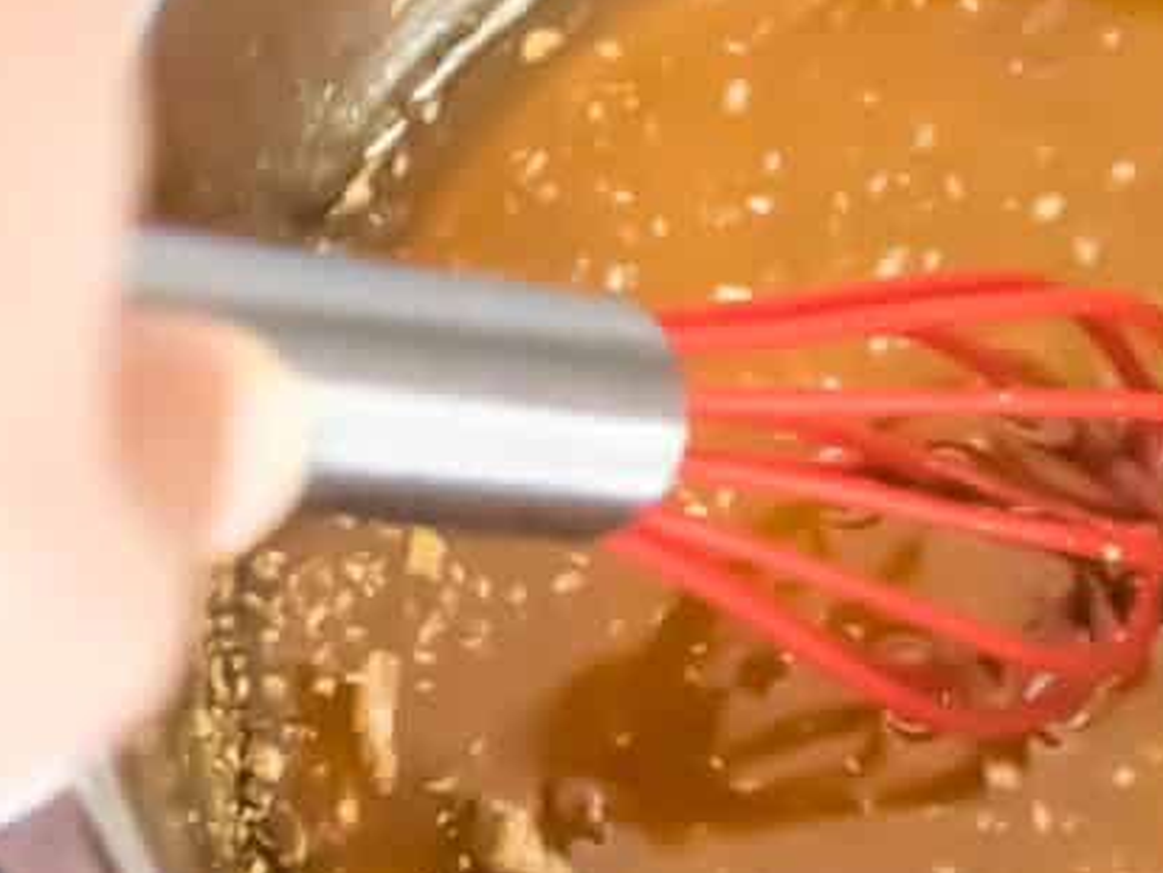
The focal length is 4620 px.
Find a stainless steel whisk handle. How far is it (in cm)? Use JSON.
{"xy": [449, 384], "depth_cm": 33.5}
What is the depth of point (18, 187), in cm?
26.9
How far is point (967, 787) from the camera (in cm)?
41.8
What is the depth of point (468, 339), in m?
0.339
